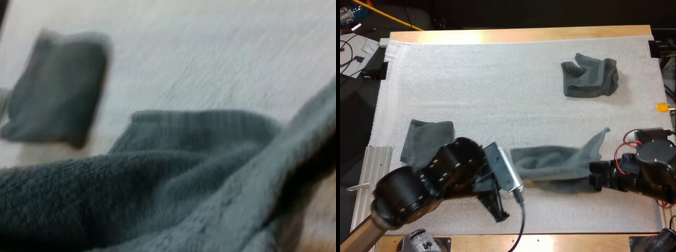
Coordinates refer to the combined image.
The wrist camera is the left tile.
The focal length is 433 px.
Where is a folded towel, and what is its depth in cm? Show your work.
Pixel: (56, 89)
Edges: (44, 142), (68, 35)
Span in pixels = √((68 − 44)² + (142 − 35)²) = 110 px
Physical span ≈ 13.5 cm
Distance from the camera = focal length × physical span / span in pixels = 433 × 13.5 / 110 = 53.1 cm
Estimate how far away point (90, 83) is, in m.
0.499
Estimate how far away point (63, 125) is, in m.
0.501
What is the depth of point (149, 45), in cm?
48.1
